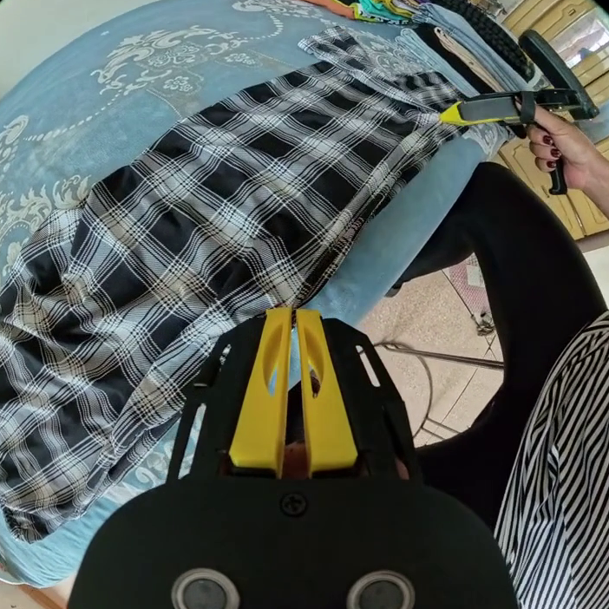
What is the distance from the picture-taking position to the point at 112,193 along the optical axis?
8.92 inches

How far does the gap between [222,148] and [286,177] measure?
0.099 m

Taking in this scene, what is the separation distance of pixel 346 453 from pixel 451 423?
1.476 m

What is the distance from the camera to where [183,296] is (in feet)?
0.821

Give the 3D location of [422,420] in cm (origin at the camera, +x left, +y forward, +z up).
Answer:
(-61.7, 108.3, -58.3)

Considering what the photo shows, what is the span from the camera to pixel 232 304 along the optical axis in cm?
25.6

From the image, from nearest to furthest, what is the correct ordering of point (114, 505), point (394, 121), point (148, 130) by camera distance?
point (114, 505), point (148, 130), point (394, 121)

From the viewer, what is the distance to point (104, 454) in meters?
0.189

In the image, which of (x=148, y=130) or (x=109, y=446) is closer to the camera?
(x=109, y=446)

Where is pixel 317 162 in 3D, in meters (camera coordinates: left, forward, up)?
(-0.020, 0.309, 0.198)

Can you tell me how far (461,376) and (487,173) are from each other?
1116mm

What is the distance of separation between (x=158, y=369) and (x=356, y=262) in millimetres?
264

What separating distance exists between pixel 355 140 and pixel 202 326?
0.347m

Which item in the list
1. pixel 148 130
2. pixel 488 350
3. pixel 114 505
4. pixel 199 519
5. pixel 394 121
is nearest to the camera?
pixel 199 519

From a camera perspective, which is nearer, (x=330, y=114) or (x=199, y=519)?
(x=199, y=519)

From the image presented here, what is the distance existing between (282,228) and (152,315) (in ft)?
0.589

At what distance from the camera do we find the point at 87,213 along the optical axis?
208 mm

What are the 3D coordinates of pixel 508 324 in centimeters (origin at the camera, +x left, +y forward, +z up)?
(-38.5, 36.5, -3.1)

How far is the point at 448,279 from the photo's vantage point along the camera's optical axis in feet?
3.848

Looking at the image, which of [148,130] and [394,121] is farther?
[394,121]

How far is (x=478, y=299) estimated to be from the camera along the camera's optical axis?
1227mm

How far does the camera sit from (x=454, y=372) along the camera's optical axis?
114.5cm

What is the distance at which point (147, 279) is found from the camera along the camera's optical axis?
0.243 meters
